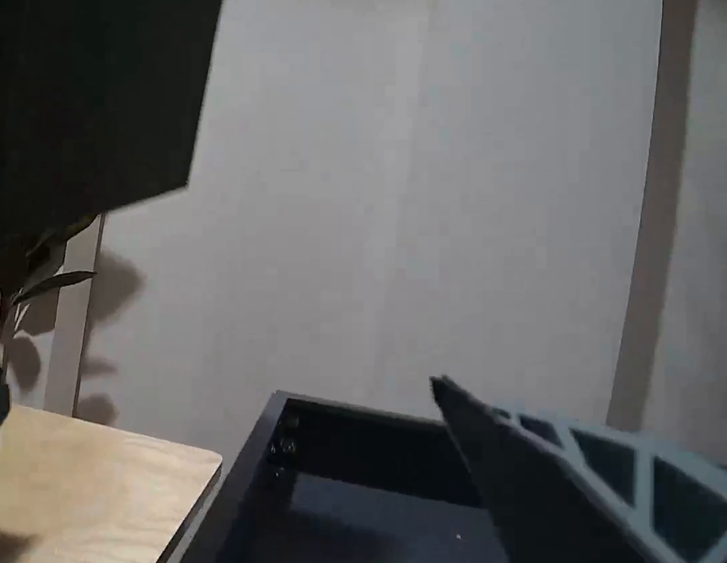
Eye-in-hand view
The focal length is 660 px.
When the spot at column 337, row 233 and the spot at column 23, row 436 are compared by distance to the camera, the closer is the spot at column 23, row 436.
In this image, the depth of the spot at column 594, row 138 is roughly 1.5 metres.
The range from the camera to the spot at column 690, row 377 is 1.7 metres.
The spot at column 337, row 233 and the spot at column 594, row 138 are 0.6 metres apart.
The estimated distance from the spot at column 114, row 66 to the spot at column 447, row 264 is 1.3 metres.
